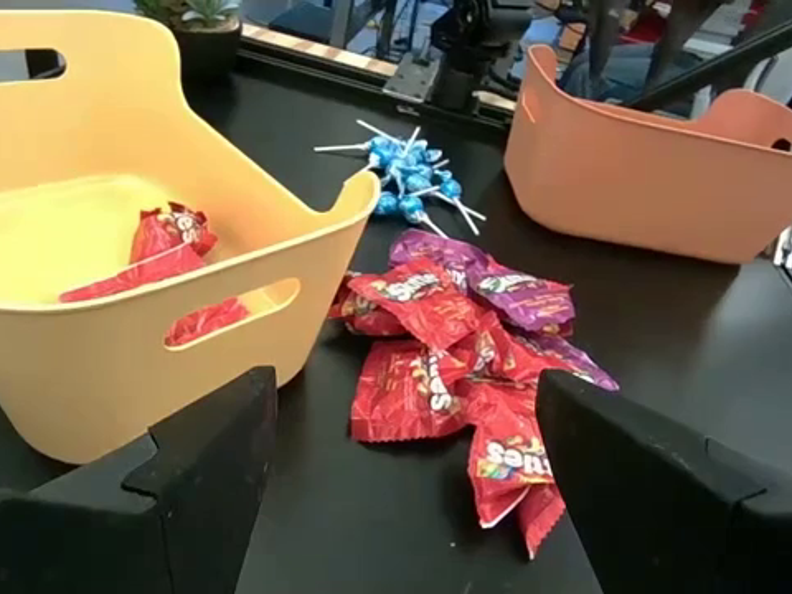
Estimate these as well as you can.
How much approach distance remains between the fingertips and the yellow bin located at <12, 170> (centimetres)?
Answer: 27.3 centimetres
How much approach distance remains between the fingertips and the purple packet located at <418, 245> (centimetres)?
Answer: 28.6 centimetres
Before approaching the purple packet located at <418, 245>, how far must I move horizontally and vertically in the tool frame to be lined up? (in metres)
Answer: 0.031 metres right; 0.039 metres down
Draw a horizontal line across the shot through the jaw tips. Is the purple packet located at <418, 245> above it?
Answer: yes
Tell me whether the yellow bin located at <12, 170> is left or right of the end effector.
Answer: left
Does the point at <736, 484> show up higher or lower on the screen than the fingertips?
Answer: lower
